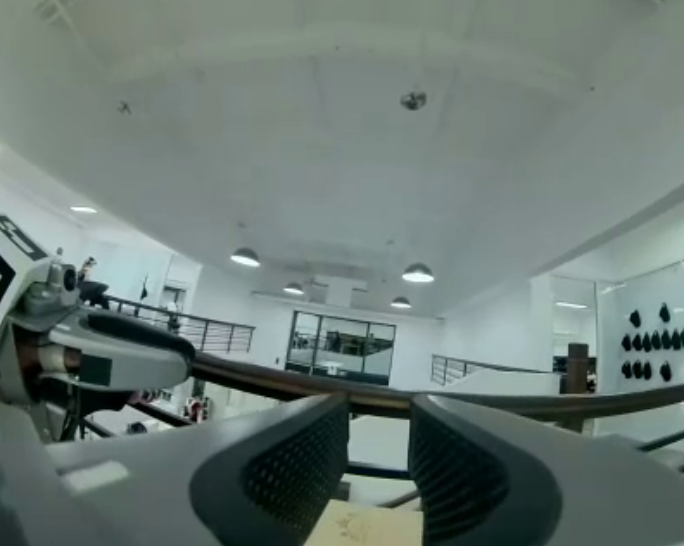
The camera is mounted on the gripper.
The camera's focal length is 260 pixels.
Is the separation between the point at (156, 228) and the camera under 3 metres?
1. No
2. Yes
1
How much distance separates the camera from the point at (579, 401)?
1. 0.124 metres
2. 0.059 metres
3. 0.259 metres
4. 0.542 metres
4
Can you tell if the point at (439, 496) is closer to the camera than the point at (550, 327)?
1. Yes
2. No
1
Tell me which of the point at (303, 496) and the point at (216, 99) sits nearer to the lens.
1. the point at (303, 496)
2. the point at (216, 99)
1
Guess how far the point at (462, 455) is from the lens.
1. 0.065 metres
2. 0.142 metres
1
